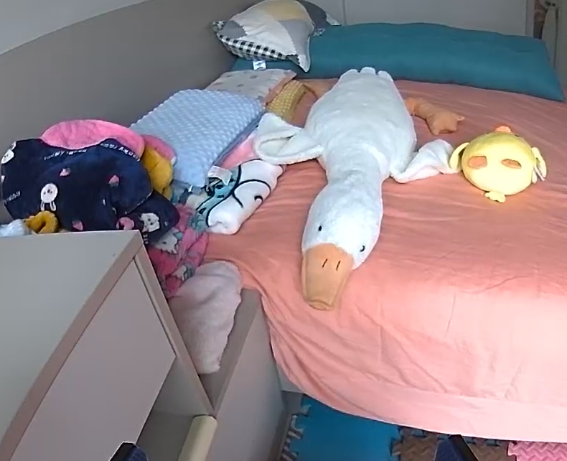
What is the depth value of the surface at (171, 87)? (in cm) 141.8
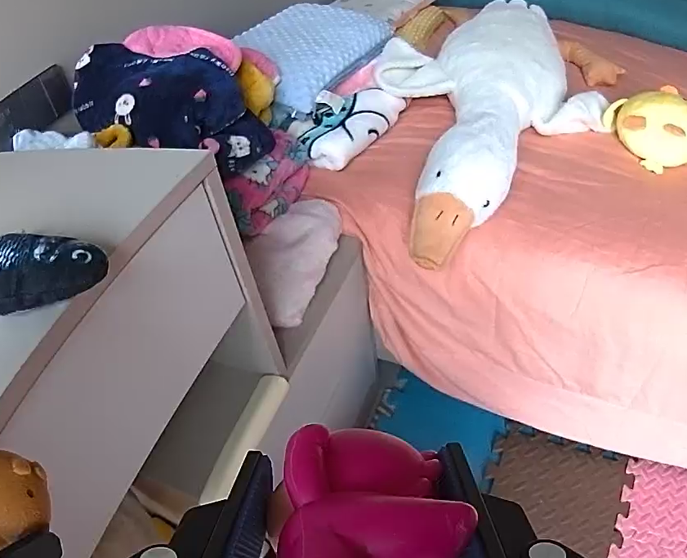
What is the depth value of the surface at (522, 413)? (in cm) 90.1
